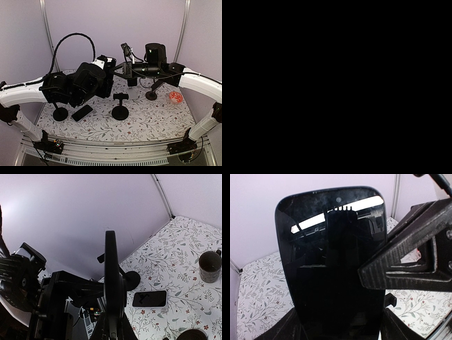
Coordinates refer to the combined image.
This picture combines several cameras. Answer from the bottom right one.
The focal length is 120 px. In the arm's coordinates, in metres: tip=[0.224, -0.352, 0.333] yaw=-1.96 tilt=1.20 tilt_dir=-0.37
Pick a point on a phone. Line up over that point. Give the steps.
Phone: pixel (330, 260)
Spot straight below the gripper: (340, 314)
Offset right in the picture ≈ -0.003 m
Offset up in the picture ≈ 0.020 m
Picture right, in the arm's axes = (cos(yaw), sin(yaw)) = (cos(-1.96), sin(-1.96)) = (-0.379, -0.925)
Picture up, in the arm's axes = (-sin(yaw), cos(yaw)) = (0.925, -0.379)
Move = offset right × picture right + offset up × picture up = -0.003 × (-0.379, -0.925) + 0.020 × (0.925, -0.379) = (0.020, -0.005) m
Target = tip + move = (0.224, -0.352) + (0.020, -0.005) = (0.244, -0.357) m
Length of the move = √(0.020² + (-0.005)²) = 0.021 m
Lined up already (within 0.02 m)? 0.021 ≥ 0.02, so no
